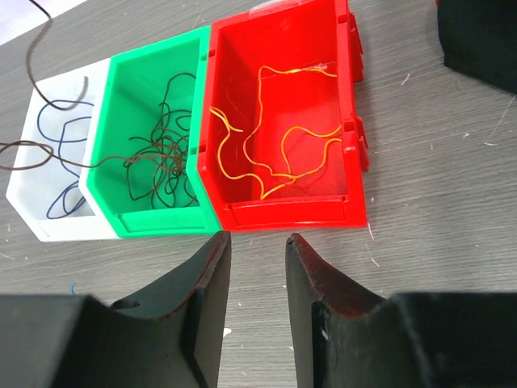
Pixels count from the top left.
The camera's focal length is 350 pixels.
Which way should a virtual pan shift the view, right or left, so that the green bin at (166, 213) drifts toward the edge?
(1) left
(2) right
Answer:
2
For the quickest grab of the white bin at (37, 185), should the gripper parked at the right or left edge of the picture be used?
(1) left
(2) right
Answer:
1
